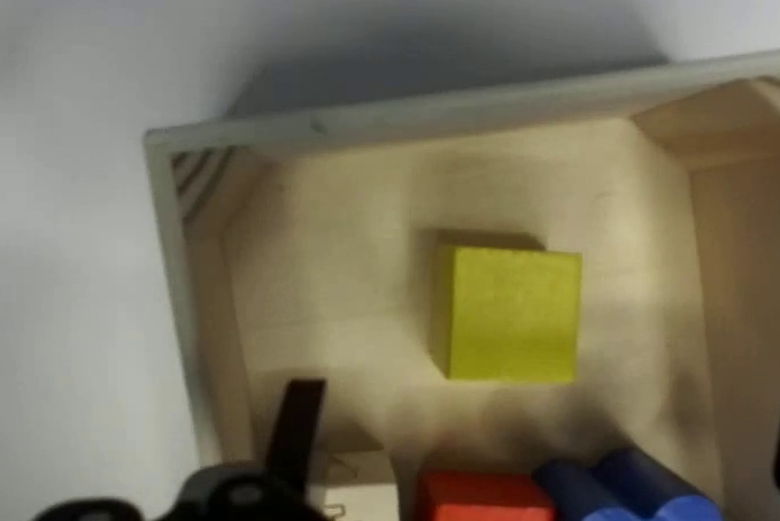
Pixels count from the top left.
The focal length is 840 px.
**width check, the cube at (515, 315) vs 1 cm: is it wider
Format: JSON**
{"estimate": true}

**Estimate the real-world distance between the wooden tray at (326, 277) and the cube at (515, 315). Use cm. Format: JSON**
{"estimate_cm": 5.2}

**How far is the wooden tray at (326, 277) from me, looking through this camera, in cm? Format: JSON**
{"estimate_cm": 21.7}

